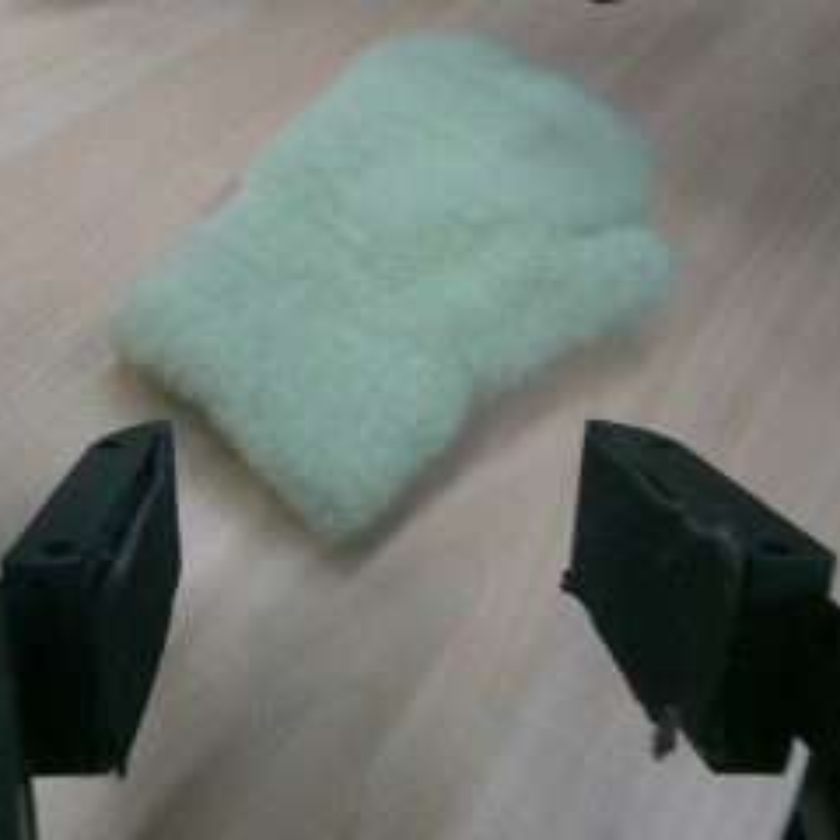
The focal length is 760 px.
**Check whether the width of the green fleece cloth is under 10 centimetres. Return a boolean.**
True

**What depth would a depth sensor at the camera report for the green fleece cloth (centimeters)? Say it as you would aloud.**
Fourteen centimetres.

